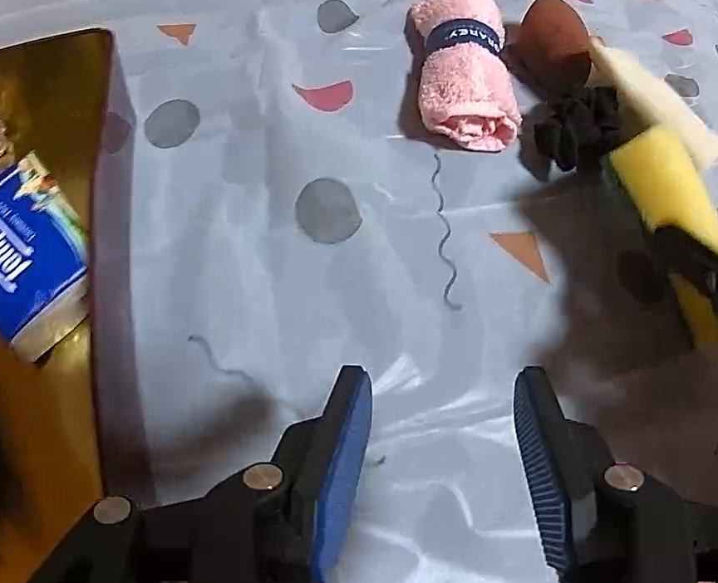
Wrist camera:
Can you tell how far point [361, 273] is from the camera? (Unit: centimetres)
The camera is 22.3 cm from point [361, 273].
I'd like to know which is nearer the camera: point [172, 490] or point [479, 209].
That's point [172, 490].
From where this photo was taken, how far away is point [631, 296]? (Unit: centimetres)
23.9 cm or so.
Measure how much further back point [562, 295] is relative to point [82, 384]. (Unit: centimetres)
Approximately 4.9 cm.
